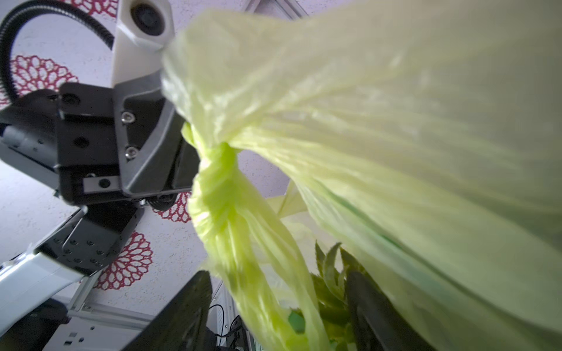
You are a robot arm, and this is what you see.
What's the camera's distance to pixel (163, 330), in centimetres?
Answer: ~6 cm
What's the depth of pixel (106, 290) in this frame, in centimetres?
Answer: ~61 cm
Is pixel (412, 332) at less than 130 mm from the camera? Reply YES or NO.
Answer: YES
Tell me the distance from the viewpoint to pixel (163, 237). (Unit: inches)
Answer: ~25 in
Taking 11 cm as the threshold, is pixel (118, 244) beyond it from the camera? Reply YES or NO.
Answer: YES
